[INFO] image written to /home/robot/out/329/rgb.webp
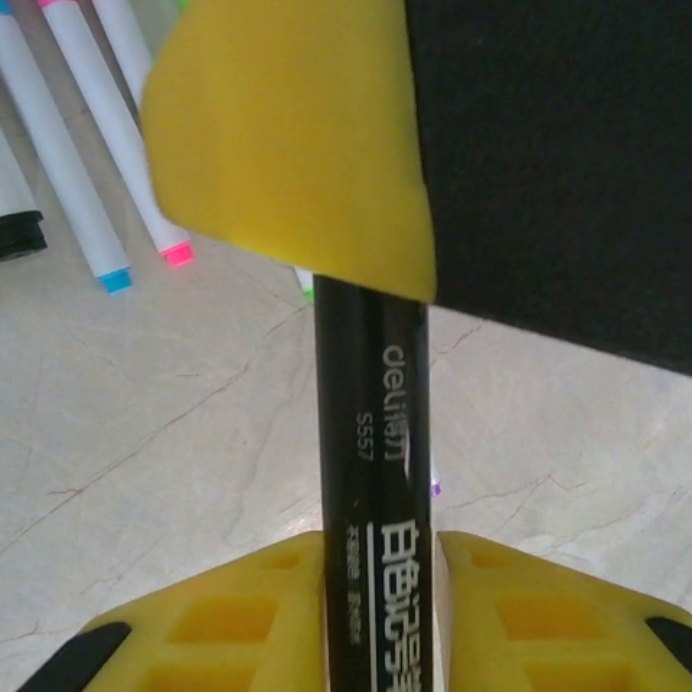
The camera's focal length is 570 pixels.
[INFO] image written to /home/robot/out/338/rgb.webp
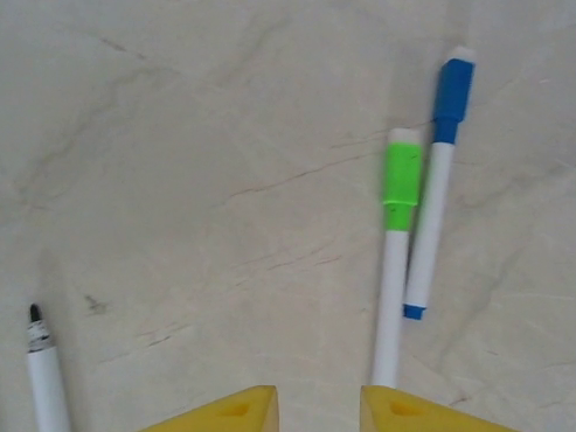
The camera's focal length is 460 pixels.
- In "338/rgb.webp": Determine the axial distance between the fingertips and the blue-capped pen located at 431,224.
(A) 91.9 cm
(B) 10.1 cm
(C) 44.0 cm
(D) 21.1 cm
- (B) 10.1 cm
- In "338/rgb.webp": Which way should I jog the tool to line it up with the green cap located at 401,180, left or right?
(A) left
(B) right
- (B) right
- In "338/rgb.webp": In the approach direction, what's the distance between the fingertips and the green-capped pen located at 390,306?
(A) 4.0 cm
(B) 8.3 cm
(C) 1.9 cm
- (B) 8.3 cm
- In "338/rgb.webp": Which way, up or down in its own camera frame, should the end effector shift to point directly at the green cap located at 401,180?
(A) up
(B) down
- (A) up
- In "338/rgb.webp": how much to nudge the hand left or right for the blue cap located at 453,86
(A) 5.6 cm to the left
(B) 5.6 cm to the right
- (B) 5.6 cm to the right
